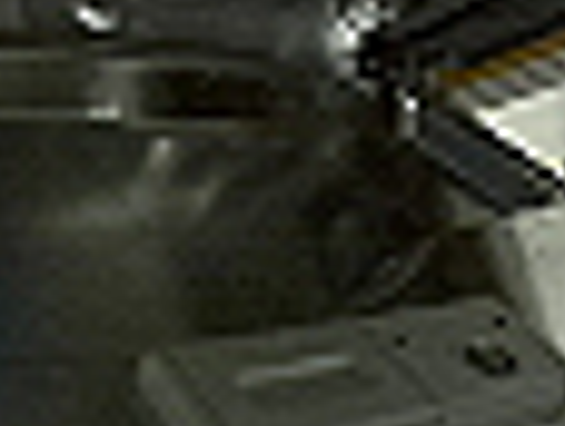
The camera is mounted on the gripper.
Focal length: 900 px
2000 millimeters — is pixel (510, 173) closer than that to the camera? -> yes
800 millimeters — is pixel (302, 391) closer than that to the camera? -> yes
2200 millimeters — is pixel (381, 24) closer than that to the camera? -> yes
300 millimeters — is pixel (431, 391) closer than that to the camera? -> no
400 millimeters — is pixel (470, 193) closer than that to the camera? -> no
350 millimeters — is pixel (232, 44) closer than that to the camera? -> no
